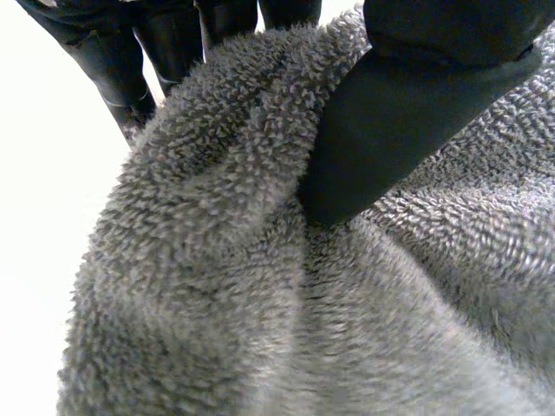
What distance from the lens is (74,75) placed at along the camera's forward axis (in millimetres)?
490

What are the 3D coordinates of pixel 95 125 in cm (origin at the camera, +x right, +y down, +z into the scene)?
(-28.6, -13.4, 53.0)

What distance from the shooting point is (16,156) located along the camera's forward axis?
0.483 meters

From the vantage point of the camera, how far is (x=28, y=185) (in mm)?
501

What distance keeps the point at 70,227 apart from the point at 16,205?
0.134 metres

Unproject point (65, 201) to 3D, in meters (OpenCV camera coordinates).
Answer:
(-0.326, -0.014, 0.518)

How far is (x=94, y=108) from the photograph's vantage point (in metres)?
0.521

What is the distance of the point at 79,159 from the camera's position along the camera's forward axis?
532 mm

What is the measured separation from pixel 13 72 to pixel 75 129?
0.324 feet

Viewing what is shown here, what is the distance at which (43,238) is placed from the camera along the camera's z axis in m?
0.417

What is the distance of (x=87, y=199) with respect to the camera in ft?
1.709

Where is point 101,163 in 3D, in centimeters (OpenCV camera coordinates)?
(-28.9, -7.8, 55.4)

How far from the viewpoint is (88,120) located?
52.2cm

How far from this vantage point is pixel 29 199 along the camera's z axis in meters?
0.507
